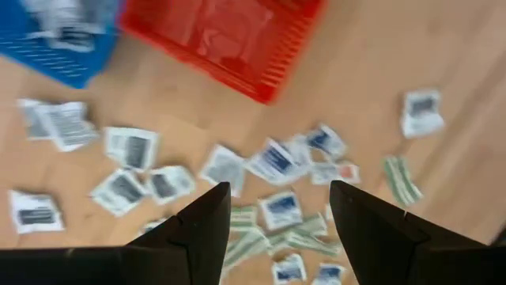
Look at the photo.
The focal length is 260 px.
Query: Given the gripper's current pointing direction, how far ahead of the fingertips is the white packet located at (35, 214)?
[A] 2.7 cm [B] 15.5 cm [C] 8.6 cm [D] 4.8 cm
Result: B
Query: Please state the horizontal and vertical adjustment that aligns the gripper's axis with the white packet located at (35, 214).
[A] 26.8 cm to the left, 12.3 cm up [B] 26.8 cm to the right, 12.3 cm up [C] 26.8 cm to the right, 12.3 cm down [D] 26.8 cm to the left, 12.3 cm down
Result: D
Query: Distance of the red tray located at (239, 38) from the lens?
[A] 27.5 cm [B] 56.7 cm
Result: A
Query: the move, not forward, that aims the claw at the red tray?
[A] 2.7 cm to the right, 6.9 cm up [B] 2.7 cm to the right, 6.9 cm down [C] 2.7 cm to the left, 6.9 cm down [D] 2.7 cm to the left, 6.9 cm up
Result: D
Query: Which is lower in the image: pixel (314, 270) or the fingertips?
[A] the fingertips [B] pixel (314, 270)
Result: B
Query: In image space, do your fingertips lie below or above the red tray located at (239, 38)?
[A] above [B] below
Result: B
